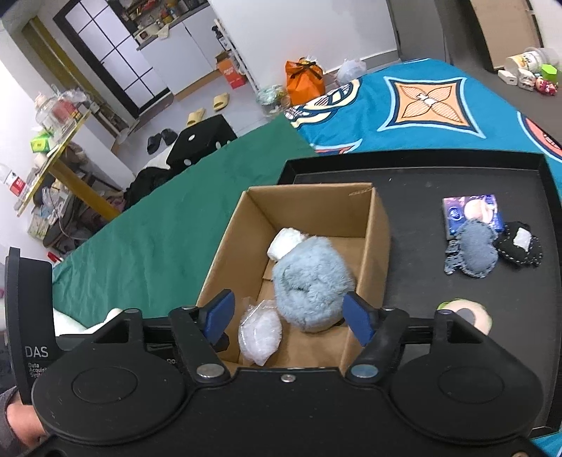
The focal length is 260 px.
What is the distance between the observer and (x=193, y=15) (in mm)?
1608

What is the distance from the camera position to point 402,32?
109.9 cm

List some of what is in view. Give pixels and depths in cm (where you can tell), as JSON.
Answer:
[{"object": "cardboard box", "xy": [309, 203], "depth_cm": 28.4}, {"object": "black felt toy", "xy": [520, 245]}, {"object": "fluffy blue plush", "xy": [311, 285], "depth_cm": 23.6}, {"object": "round green-rimmed toy", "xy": [464, 315]}, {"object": "small printed packet", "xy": [471, 210], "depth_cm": 24.9}, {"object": "blue-grey felt toy", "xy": [474, 252], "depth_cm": 22.6}]

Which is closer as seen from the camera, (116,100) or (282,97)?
(282,97)

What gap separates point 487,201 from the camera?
0.802 ft

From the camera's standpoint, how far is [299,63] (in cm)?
111.5

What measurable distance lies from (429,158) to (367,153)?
0.295 ft

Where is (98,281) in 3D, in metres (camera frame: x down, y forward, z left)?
(0.126, 0.524, 0.481)

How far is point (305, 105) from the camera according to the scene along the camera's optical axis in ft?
1.67

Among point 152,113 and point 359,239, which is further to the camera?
point 152,113

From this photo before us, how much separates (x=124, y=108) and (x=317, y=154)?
10.286 feet

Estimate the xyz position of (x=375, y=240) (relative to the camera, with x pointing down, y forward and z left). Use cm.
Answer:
(0.7, 21.8, -7.5)

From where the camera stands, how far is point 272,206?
0.31m

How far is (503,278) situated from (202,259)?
432mm

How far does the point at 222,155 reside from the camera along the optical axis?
0.54m

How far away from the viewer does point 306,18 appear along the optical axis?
3.409 feet

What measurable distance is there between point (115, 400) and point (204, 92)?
2507 mm

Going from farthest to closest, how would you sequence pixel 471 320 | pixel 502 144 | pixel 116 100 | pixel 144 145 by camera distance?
pixel 116 100 → pixel 144 145 → pixel 502 144 → pixel 471 320
